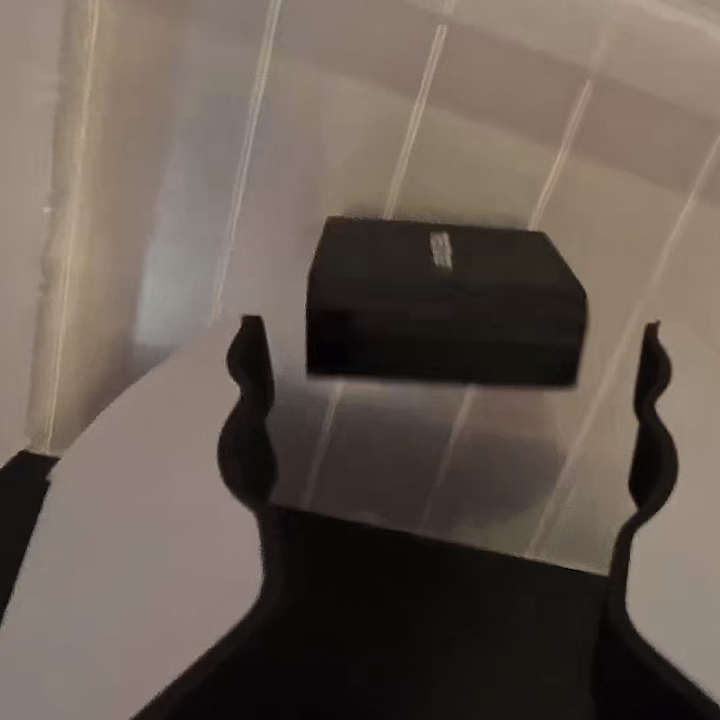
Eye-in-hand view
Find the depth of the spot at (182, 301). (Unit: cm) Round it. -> Depth: 19 centimeters.
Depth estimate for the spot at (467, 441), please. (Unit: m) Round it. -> The spot at (467, 441) sits about 0.20 meters away.
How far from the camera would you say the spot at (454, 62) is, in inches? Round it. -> The camera is 6 inches from the spot at (454, 62).
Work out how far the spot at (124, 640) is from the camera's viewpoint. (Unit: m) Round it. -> The camera is 0.07 meters from the spot at (124, 640).
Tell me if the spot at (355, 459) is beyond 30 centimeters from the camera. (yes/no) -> No.
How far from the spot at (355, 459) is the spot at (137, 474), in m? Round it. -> About 0.11 meters apart.
